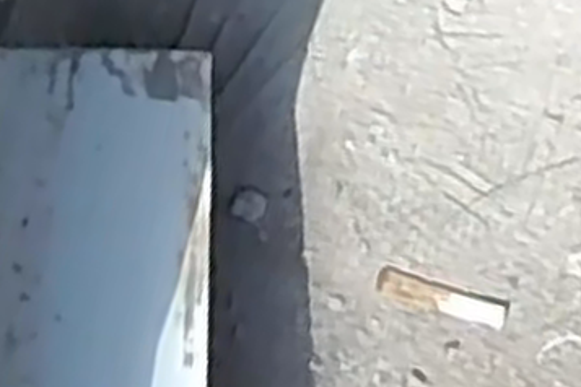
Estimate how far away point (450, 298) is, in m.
0.545
